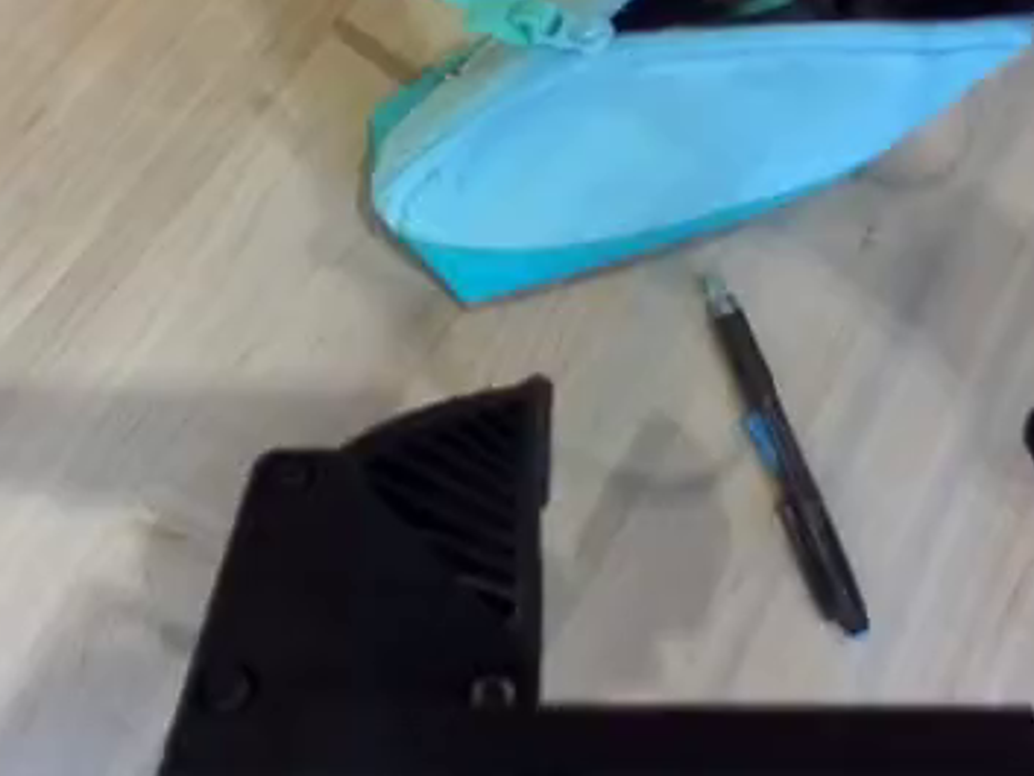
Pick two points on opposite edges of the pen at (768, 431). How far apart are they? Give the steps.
Physical span ~ 14.0 cm
Endpoints: (705, 279), (853, 633)
Apparent span = sqrt((853 - 705)**2 + (633 - 279)**2) = 384 px
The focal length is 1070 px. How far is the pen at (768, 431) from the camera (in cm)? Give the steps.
Depth = focal length * physical span / apparent span = 1070 * 14.0 / 384 = 39.0 cm
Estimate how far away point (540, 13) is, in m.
0.290
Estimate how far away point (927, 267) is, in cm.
43.8
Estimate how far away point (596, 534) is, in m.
0.372
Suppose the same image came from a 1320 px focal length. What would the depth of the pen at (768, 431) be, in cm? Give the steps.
Depth = focal length * physical span / apparent span = 1320 * 14.0 / 384 = 48.1 cm
